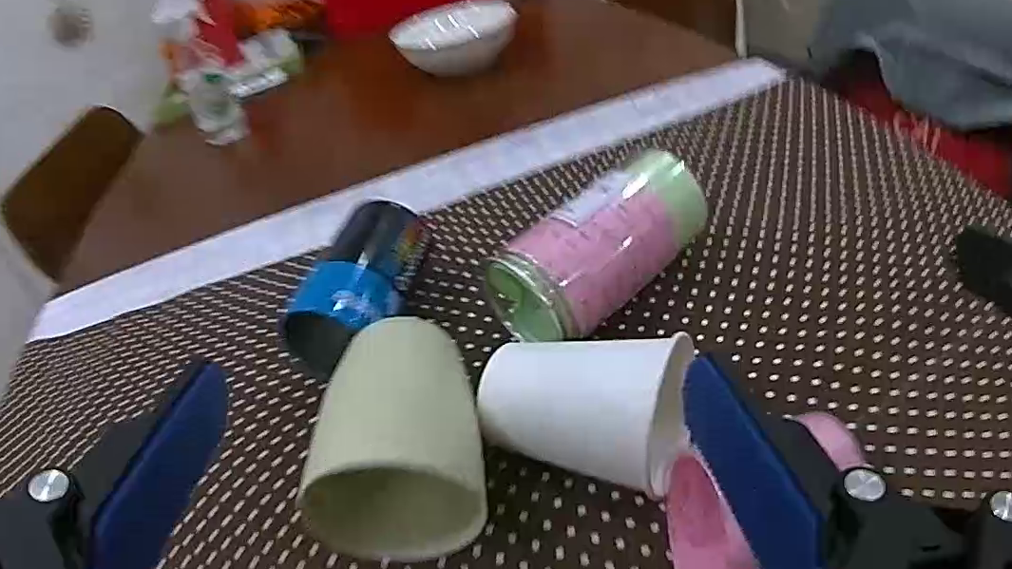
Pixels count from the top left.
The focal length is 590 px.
Does a rightward nudge carry the pink cup seen at (710, 524) toward the centre or away from the centre of the image?
Options: away from the centre | toward the centre
-> away from the centre
Under the rule 'ignore the pink-and-green canister unless it is the farther of it and the pink cup seen at (710, 524) from the lens', is the pink-and-green canister ignored?
Options: yes | no
-> no
Reading the image line by line, starting at the top like a page of text, which of the pink-and-green canister or the pale green cup seen at (396, 444) comes later?
Options: the pink-and-green canister | the pale green cup
-> the pale green cup
If the pink cup seen at (710, 524) and the pink-and-green canister were slid sideways until both sat on one line of sight from the camera, which would block the view of the other, the pink-and-green canister or the pink cup seen at (710, 524)?
Options: the pink cup | the pink-and-green canister
-> the pink cup
If I poke the left side of the pink-and-green canister, as seen in the image, does it move closer to the pale green cup seen at (396, 444)?
Options: yes | no
-> no
If pixel rows were numbered from the bottom of the photo upward, which of the pale green cup seen at (396, 444) or the pink-and-green canister would sit on a lower-numbered row?
Options: the pale green cup | the pink-and-green canister
-> the pale green cup
